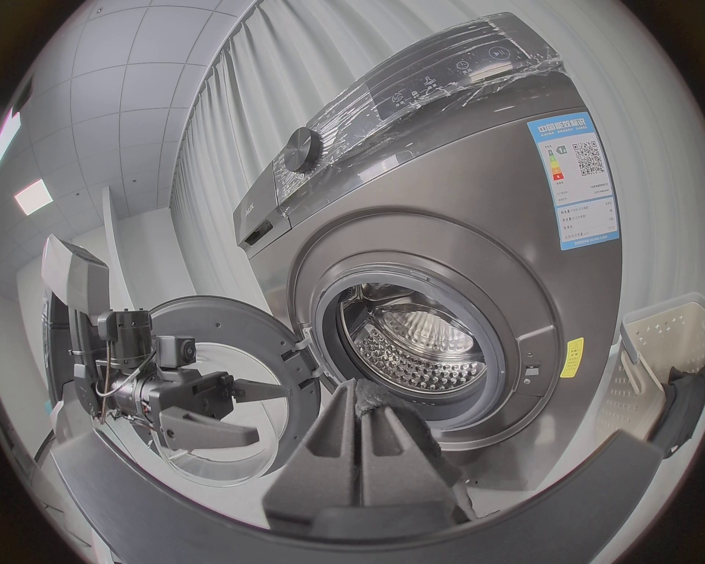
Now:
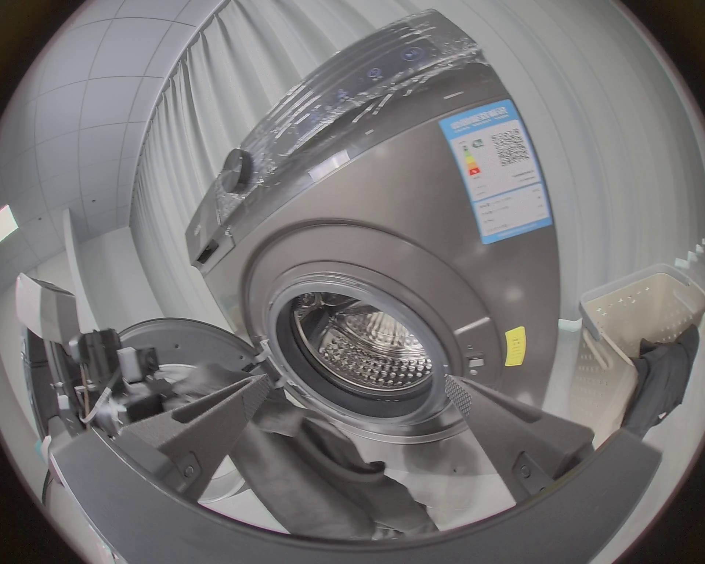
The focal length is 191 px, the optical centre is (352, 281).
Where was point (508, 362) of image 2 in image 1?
[563, 374]
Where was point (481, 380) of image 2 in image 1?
[533, 390]
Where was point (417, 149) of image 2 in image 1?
[506, 146]
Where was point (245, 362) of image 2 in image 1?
[285, 348]
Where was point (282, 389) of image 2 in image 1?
[318, 380]
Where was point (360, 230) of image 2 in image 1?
[438, 222]
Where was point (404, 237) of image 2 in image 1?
[484, 233]
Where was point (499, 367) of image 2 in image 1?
[553, 378]
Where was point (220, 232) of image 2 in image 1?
[276, 213]
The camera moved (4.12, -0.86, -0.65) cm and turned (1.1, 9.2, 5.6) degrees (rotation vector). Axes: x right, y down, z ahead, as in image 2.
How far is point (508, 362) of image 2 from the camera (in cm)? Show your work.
Same point in image 1: (563, 374)
Lens distortion: too large to triangulate
Depth by eye ≈ 17.2 cm
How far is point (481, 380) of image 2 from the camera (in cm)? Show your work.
Same point in image 1: (533, 390)
Lens distortion: too large to triangulate
Depth by eye ≈ 19.9 cm
